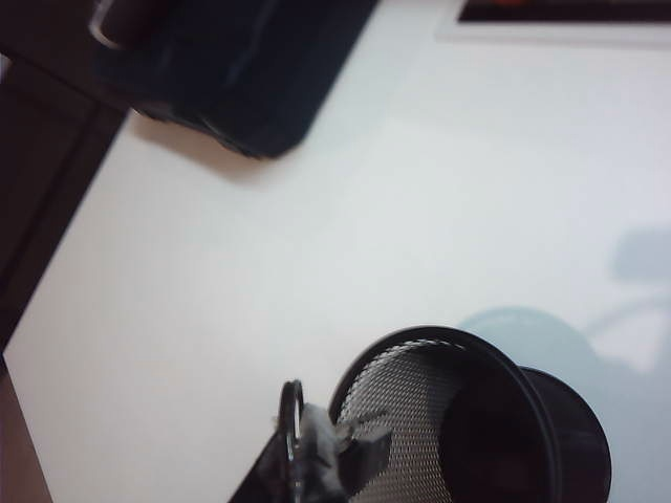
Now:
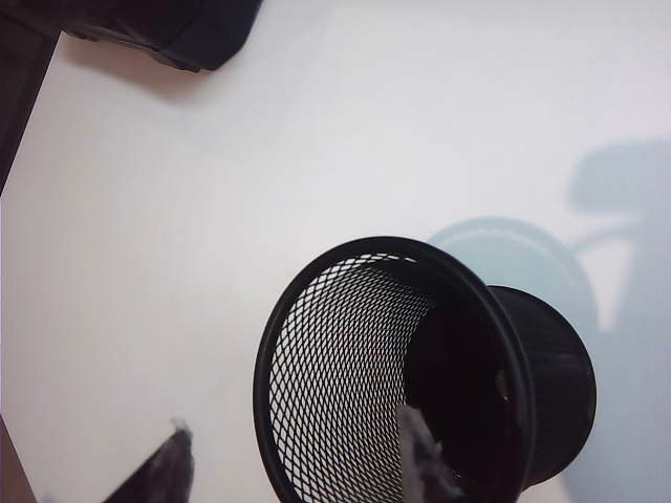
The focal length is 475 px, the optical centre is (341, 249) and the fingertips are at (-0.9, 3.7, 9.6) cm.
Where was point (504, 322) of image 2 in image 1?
[540, 409]
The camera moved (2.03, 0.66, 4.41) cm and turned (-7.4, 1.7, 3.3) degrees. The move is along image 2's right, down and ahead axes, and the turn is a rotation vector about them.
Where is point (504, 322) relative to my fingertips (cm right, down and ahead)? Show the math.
Same point in image 1: (540, 409)
Lens distortion: small, but the point shifts too little to triangulate reliably
Depth by eye: about 11.6 cm
Right of the camera = (x - centre x) * depth / focal length = (504 - 341) * 11.6 / 475 = 4.0 cm
Down from the camera = (y - centre y) * depth / focal length = (322 - 249) * 11.6 / 475 = 1.8 cm
From the fingertips = (right, down, depth) - fingertips = (4.0, 1.8, 11.6) - (-0.9, 3.7, 9.6) = (4.9, -1.9, 2.0) cm
Between the fingers? no
